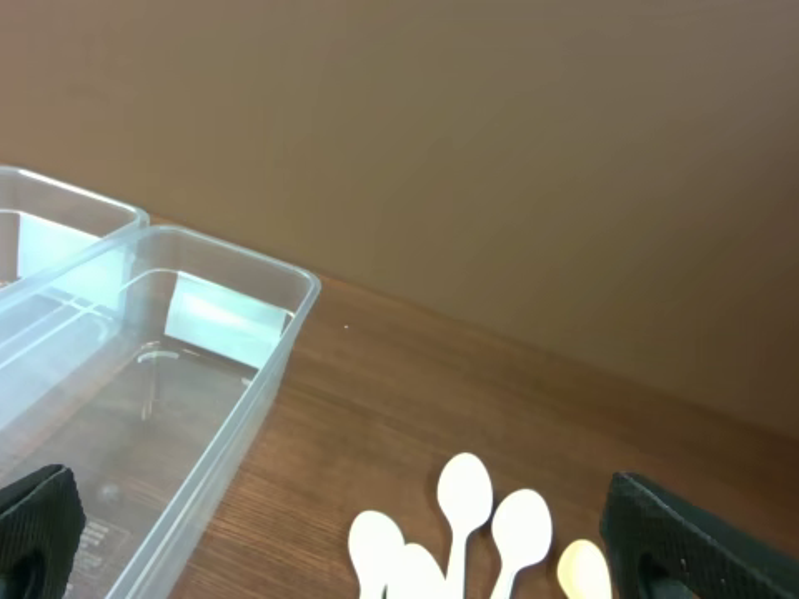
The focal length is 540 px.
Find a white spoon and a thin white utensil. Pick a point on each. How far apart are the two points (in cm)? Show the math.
White spoon: at (521, 529), depth ≈ 34.9 cm
Thin white utensil: at (377, 541), depth ≈ 31.8 cm
Difference across the image ≈ 9.6 cm
Depth difference = 34.9 − 31.8 = 3.1 cm
Straight-line distance = √(difference across the image² + depth difference²) = √(9.6² + 3.1²) = 10.1 cm
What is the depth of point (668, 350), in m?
0.590
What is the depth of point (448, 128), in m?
0.552
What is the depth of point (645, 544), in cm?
8.2
